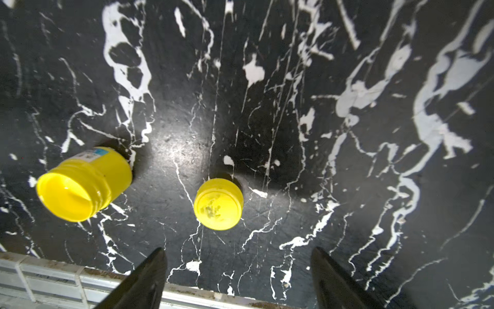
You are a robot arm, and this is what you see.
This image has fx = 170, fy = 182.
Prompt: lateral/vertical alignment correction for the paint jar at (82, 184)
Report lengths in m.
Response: left: 0.084 m, up: 0.035 m

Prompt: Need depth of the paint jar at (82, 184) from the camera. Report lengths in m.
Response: about 0.091 m

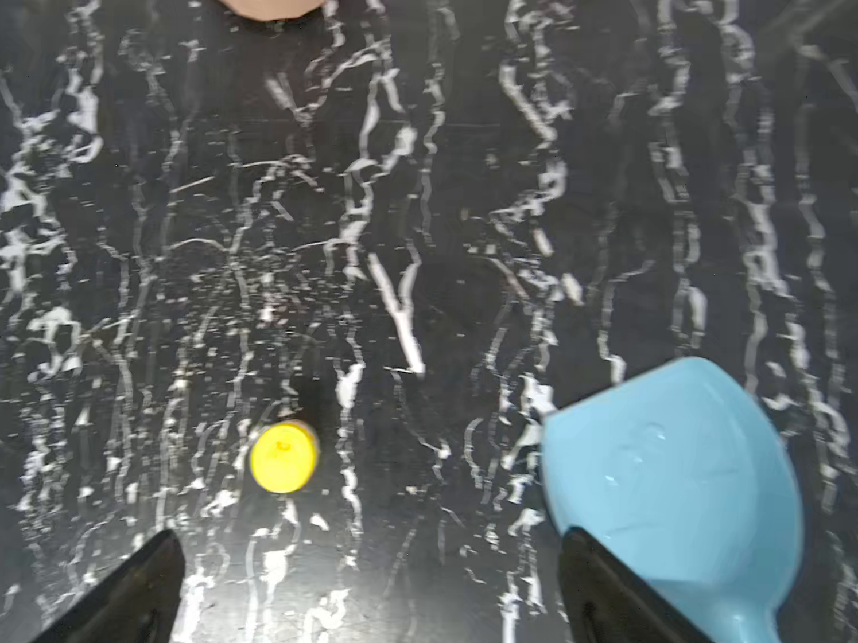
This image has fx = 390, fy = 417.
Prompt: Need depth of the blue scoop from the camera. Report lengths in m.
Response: about 0.239 m

